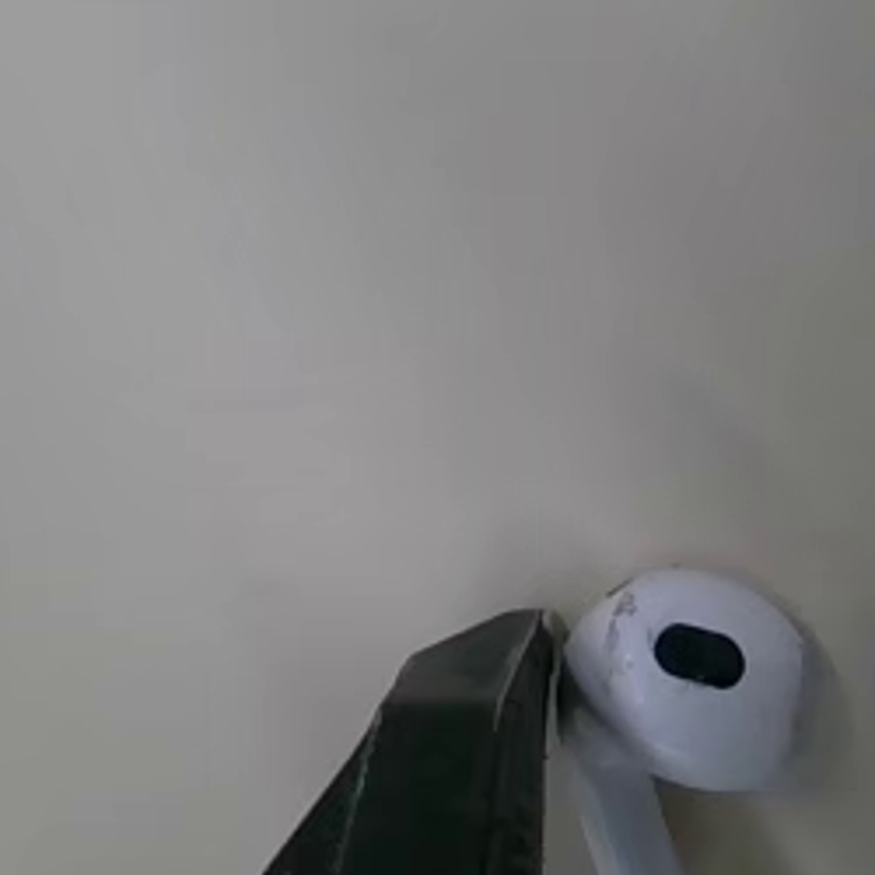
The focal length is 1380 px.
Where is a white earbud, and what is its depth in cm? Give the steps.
Pixel: (684, 691)
Endpoints: (579, 765), (767, 781)
Span in the image = √((767 - 579)² + (781 - 765)²) = 189 px
Real span ≈ 1.5 cm
Distance from the camera = focal length × real span / span in the image = 1380 × 1.5 / 189 = 11.0 cm
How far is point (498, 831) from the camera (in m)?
0.072
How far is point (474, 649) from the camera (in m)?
0.086
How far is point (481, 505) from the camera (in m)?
0.109
